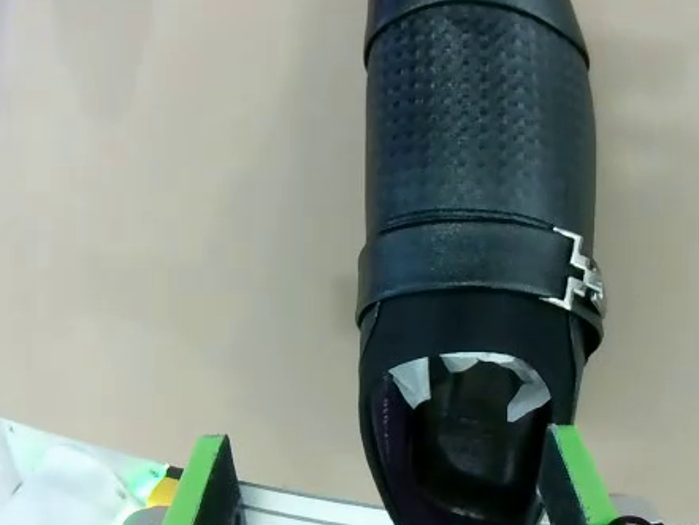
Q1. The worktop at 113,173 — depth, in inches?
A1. 11.2

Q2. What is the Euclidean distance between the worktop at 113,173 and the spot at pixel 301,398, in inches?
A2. 6.1

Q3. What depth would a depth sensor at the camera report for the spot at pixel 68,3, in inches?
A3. 10.4

